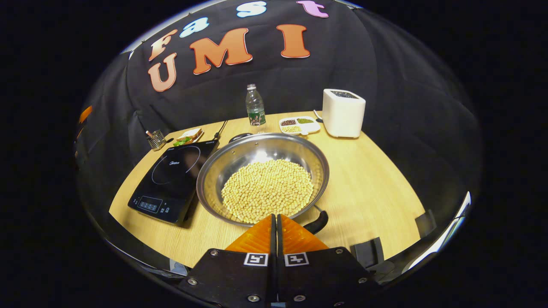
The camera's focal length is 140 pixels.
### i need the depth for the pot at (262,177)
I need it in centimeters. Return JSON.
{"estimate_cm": 30.3}

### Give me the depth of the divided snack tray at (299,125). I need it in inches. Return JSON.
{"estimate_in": 20.5}

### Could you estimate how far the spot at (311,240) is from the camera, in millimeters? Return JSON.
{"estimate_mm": 86}

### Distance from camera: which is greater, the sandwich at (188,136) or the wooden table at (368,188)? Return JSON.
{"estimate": "sandwich"}

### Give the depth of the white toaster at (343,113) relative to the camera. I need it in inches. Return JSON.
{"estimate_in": 14.6}

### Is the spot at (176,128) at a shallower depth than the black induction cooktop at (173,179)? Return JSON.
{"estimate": false}

